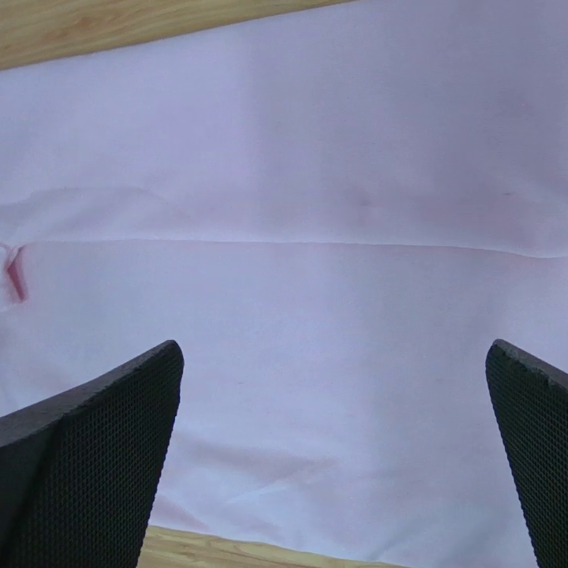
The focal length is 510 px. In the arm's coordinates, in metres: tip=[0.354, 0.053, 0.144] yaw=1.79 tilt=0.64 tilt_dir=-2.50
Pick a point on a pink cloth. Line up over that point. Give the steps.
Pink cloth: at (304, 190)
Going straight down, the gripper lands at: (412, 243)
Error right in the picture: about -0.060 m
Error up in the picture: about 0.026 m
Picture right, in the arm's axes = (cos(yaw), sin(yaw)) = (cos(1.79), sin(1.79)) = (-0.217, 0.976)
Picture up, in the arm's axes = (-sin(yaw), cos(yaw)) = (-0.976, -0.217)
Move = error right * picture right + error up * picture up = -0.060 * (-0.217, 0.976) + 0.026 * (-0.976, -0.217) = (-0.012, -0.064) m
New position = tip + move = (0.354, 0.053) + (-0.012, -0.064) = (0.342, -0.011) m
Distance to move = sqrt((-0.012)^2 + (-0.064)^2) = 0.065 m
Lined up before moving (within 0.02 m)? 0.065 >= 0.02, so no
